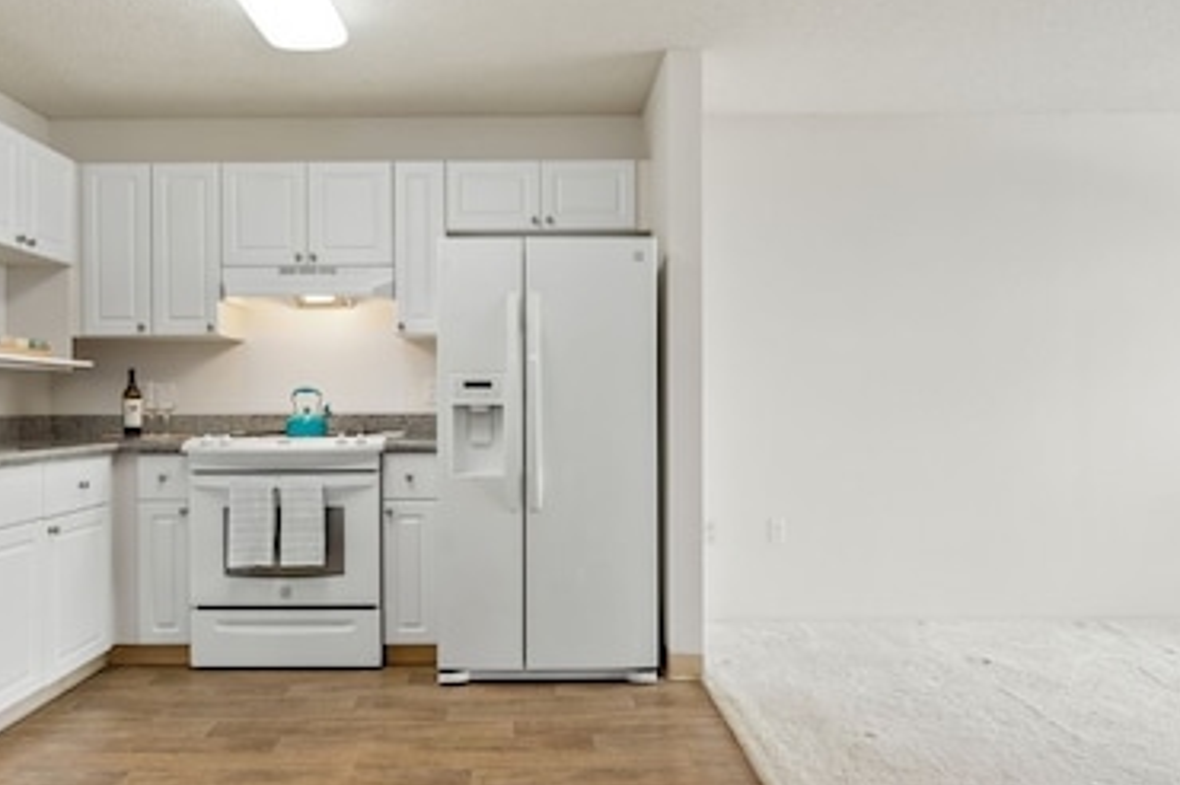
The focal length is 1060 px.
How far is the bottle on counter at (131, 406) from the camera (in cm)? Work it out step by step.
Edge pixels: (133, 367), (133, 437)
Real span ≈ 32.9 cm
Span in the image = 437 − 367 = 70 px
Distance = focal length × real span ÷ span in the image = 1060 × 32.9 ÷ 70 = 498.2 cm
